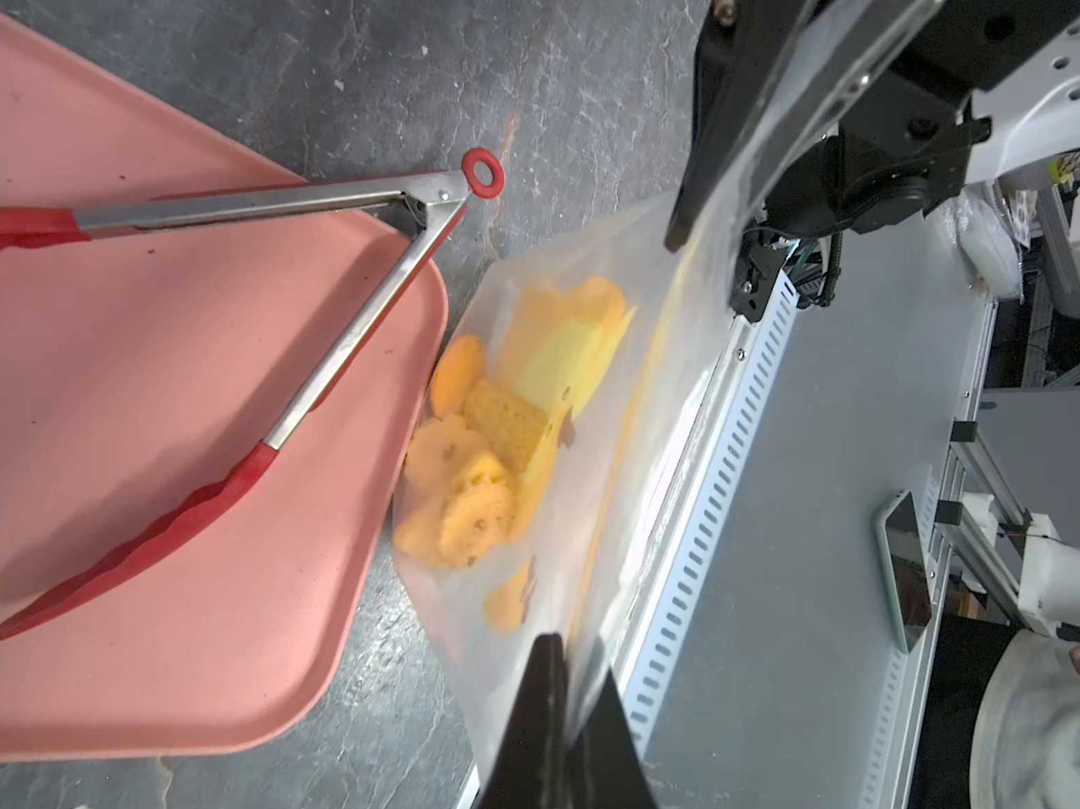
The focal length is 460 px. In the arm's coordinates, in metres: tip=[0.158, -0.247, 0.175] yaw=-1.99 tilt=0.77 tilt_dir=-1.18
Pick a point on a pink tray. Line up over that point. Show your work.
Pink tray: pixel (102, 369)
Where the gripper would land: (388, 529)
Gap right in the picture ≈ -0.104 m
Gap up in the picture ≈ 0.066 m
Picture right, in the arm's axes = (cos(yaw), sin(yaw)) = (cos(-1.99), sin(-1.99)) = (-0.407, -0.913)
Picture up, in the arm's axes = (-sin(yaw), cos(yaw)) = (0.913, -0.407)
Move = gap right · picture right + gap up · picture up = -0.104 · (-0.407, -0.913) + 0.066 · (0.913, -0.407) = (0.103, 0.068) m
New position = tip + move = (0.158, -0.247) + (0.103, 0.068) = (0.261, -0.179) m
Distance to move = √(0.103² + 0.068²) = 0.123 m
Already lined up (within 0.02 m)? 0.123 ≥ 0.02, so no
